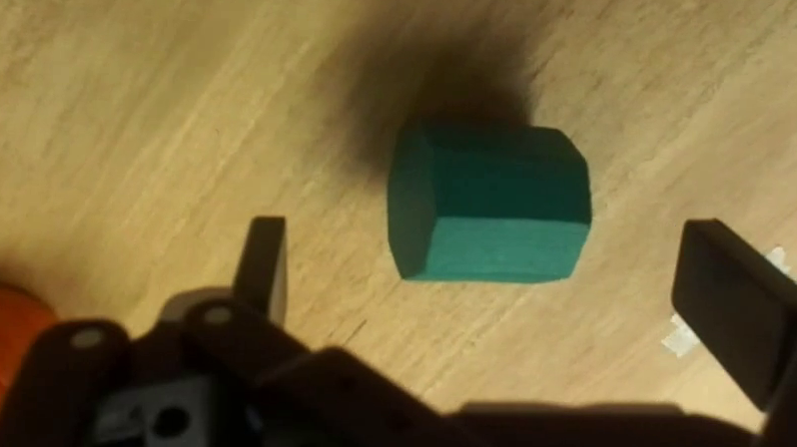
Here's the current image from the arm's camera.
> Let's figure out how wide the dark green block is. Tell me briefly.
Just about 5.1 cm.
